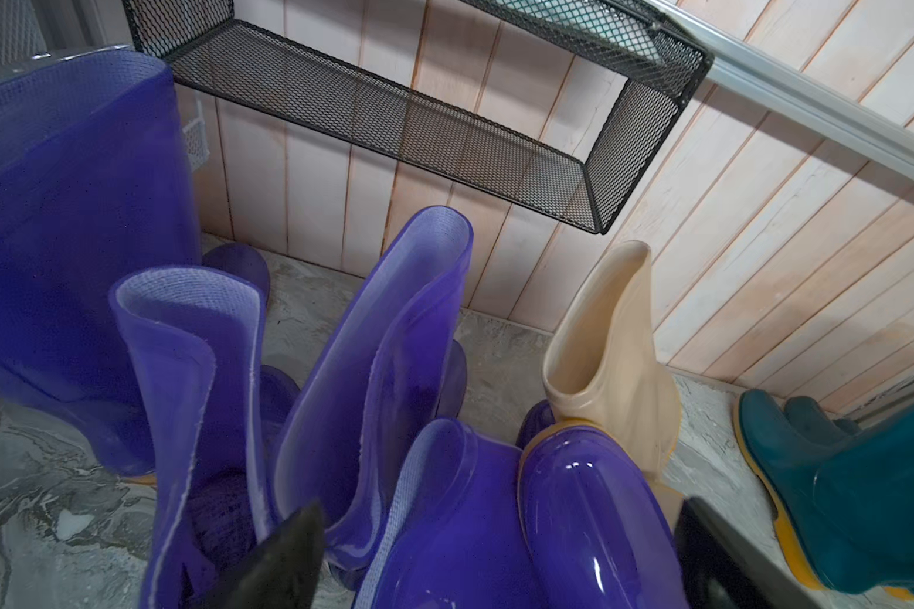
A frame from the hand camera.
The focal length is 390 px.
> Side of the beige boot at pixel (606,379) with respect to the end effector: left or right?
Right
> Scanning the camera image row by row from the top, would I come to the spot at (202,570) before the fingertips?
No
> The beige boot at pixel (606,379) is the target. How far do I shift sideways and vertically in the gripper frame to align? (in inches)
Right 2.7 inches / down 2.9 inches
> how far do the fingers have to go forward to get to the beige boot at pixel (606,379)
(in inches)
5.6 inches
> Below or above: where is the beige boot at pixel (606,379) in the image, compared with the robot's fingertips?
Above
